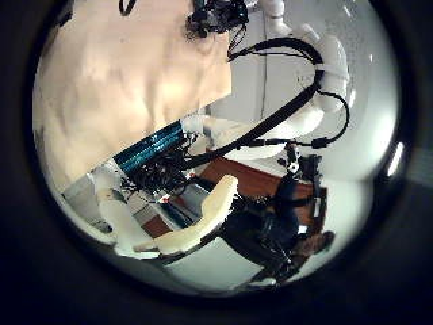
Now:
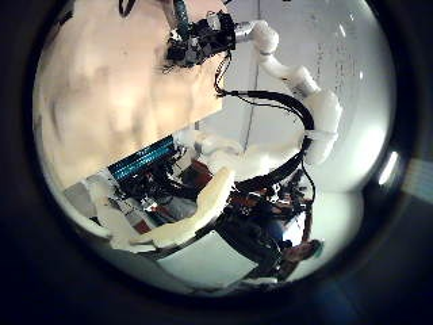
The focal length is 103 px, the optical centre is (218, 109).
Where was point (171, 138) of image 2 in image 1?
[179, 126]
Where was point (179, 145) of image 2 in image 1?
[188, 132]
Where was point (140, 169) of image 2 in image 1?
[148, 160]
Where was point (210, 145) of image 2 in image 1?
[219, 127]
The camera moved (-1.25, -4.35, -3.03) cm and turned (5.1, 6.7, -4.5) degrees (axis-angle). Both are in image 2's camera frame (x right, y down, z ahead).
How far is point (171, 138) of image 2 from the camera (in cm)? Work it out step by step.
Same point in image 1: (179, 126)
Lens distortion: small
With the camera's turn undone = (179, 126) rotated by (-5.1, -6.7, 4.5) degrees = (162, 133)
Shift in x = 162 - 171 = -9 px, too small to triangulate
Depth by eye ≈ 45.7 cm
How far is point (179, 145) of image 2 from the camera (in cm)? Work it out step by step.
Same point in image 1: (188, 132)
Lens distortion: small
With the camera's turn undone = (188, 132) rotated by (-5.1, -6.7, 4.5) degrees = (171, 140)
Shift in x = 171 - 179 = -8 px, too small to triangulate
Depth by eye ≈ 49.1 cm
